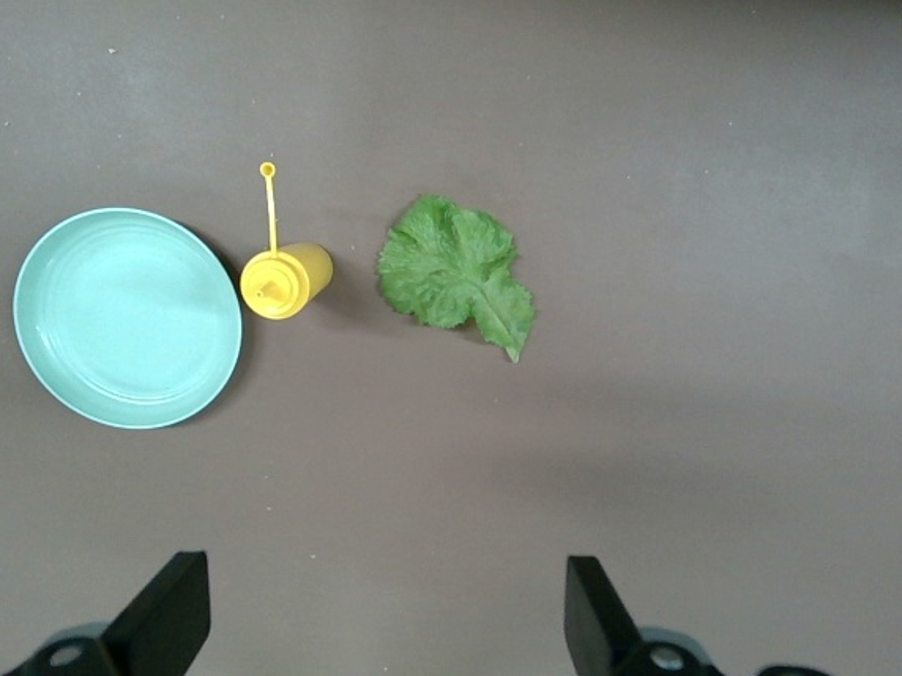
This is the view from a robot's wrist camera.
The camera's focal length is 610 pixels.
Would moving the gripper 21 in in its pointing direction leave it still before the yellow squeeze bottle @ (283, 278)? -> no
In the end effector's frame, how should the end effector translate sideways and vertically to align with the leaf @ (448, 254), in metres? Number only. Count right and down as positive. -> (0.028, -0.097)
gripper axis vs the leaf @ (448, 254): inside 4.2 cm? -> no
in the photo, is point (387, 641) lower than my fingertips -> yes
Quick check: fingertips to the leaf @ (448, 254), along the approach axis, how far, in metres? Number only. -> 0.378
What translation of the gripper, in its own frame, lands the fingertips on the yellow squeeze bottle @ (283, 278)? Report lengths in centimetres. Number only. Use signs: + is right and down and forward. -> (-8.5, -7.7, 24.7)
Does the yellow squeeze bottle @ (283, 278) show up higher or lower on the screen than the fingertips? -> higher
